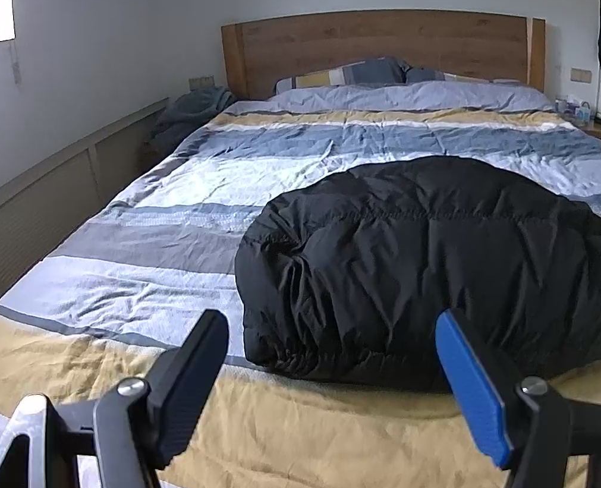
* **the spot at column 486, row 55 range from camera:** 1.602 m
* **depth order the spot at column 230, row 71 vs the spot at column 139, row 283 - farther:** the spot at column 230, row 71
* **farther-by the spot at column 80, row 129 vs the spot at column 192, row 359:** 1.274 m
